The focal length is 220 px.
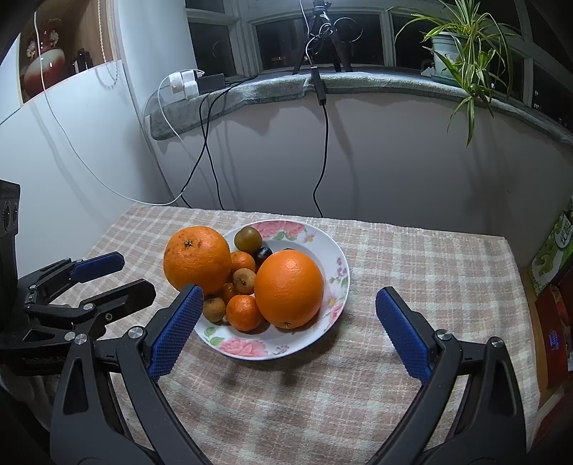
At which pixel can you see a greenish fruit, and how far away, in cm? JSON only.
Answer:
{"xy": [248, 239], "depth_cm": 25.6}

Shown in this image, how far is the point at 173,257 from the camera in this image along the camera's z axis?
0.620ft

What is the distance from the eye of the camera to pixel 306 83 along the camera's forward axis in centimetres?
31.5

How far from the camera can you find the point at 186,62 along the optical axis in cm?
54.9

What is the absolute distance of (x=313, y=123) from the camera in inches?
14.89

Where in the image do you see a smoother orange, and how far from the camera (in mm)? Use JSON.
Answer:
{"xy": [288, 288], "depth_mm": 174}

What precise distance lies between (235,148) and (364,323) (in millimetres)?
426

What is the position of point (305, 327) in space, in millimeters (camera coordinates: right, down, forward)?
(16, 93, 186)

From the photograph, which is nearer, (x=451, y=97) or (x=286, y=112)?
(x=451, y=97)

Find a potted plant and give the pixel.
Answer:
(451,50)

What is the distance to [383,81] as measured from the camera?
279 millimetres

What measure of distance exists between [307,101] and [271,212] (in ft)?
0.958

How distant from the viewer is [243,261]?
0.241 meters

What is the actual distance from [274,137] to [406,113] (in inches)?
10.17

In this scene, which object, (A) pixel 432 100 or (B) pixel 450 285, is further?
(A) pixel 432 100

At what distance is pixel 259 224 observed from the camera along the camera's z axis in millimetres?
290

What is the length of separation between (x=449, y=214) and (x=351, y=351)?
15.95 inches

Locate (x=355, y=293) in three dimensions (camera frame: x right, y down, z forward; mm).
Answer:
(74, 75, 228)

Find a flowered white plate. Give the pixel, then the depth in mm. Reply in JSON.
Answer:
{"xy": [333, 250], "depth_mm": 241}

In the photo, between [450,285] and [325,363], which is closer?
[325,363]

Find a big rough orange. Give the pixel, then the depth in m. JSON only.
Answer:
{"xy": [196, 258], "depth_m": 0.190}

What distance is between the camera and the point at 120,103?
383 millimetres

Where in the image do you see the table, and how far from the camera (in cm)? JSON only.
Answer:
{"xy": [412, 272], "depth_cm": 23.3}
